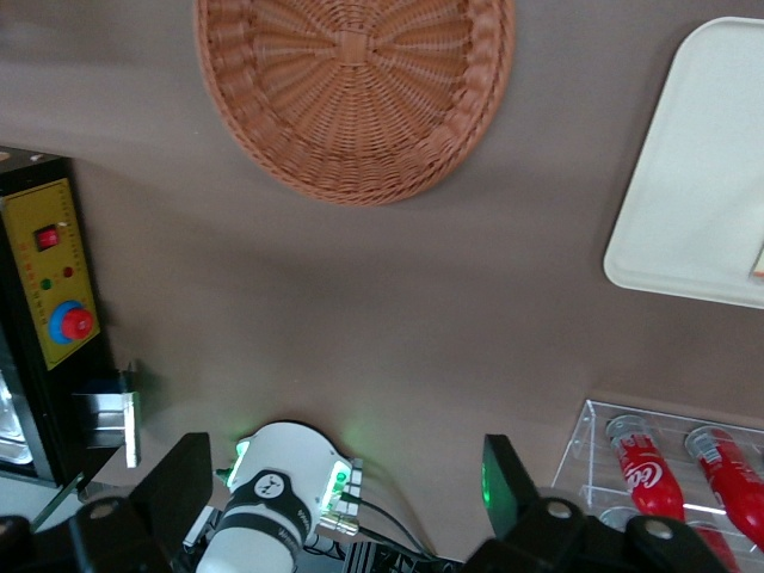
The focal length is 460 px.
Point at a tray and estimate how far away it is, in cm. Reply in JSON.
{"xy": [694, 190], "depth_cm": 47.0}
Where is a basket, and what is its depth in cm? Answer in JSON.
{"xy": [356, 82], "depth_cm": 46.8}
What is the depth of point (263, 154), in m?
0.481
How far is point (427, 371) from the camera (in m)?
0.631
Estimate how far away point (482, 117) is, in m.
0.424
